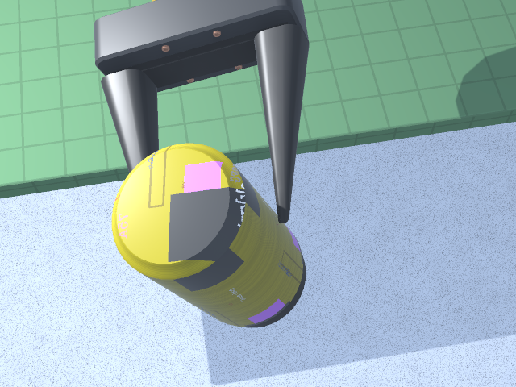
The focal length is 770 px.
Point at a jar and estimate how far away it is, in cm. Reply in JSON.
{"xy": [208, 236], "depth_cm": 36.6}
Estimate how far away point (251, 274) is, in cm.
40.2
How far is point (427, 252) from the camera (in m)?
1.58
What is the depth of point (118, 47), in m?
0.48
